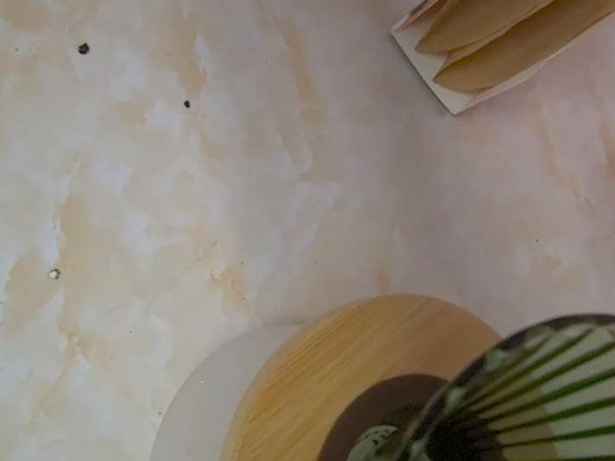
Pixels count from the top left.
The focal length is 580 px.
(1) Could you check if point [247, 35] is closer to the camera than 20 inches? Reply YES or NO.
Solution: YES
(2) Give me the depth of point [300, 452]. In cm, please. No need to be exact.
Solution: 14 centimetres.
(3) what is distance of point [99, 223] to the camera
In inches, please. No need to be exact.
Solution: That's 9 inches.
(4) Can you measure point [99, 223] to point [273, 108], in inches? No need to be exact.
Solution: My estimate is 3 inches.
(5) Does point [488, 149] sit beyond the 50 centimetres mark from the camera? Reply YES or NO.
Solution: NO
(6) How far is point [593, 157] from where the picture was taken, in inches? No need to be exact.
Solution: Close to 13 inches.
